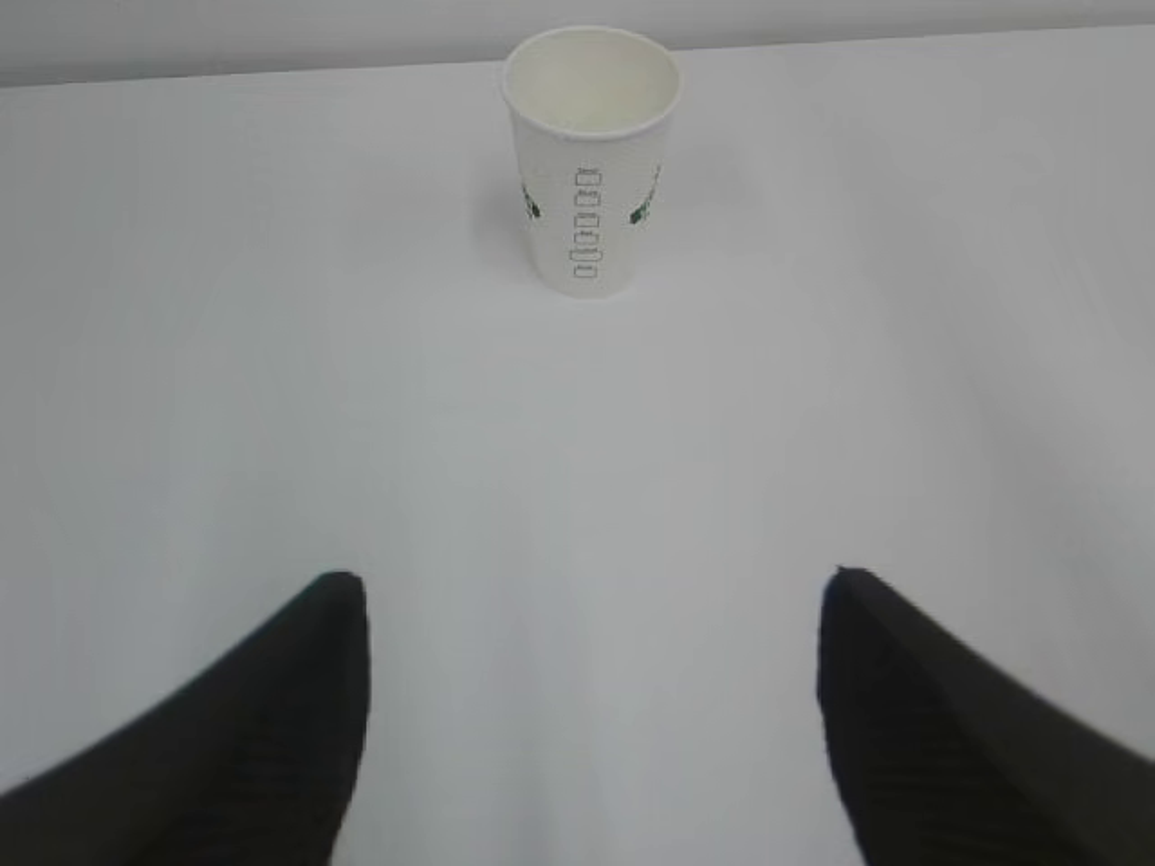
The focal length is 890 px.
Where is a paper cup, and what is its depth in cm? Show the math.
Position in the image: (591, 161)
Edges: (517, 163), (661, 163)
Span in the image = 661 − 517 = 144 px
Physical span ≈ 6.9 cm
Distance from the camera = focal length × physical span / span in the image = 890 × 6.9 / 144 = 42.6 cm
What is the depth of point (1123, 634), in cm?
36.9
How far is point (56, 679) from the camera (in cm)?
35.1
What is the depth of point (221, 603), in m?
0.371
